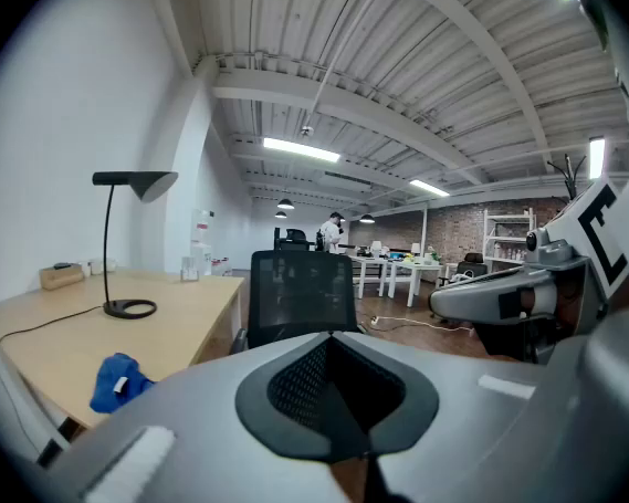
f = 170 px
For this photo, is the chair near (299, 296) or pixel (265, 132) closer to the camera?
The chair near (299, 296).
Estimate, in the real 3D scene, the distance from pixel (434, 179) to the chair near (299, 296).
About 4.6 m.
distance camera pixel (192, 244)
About 1.9 m.
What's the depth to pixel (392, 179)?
About 4.1 m.
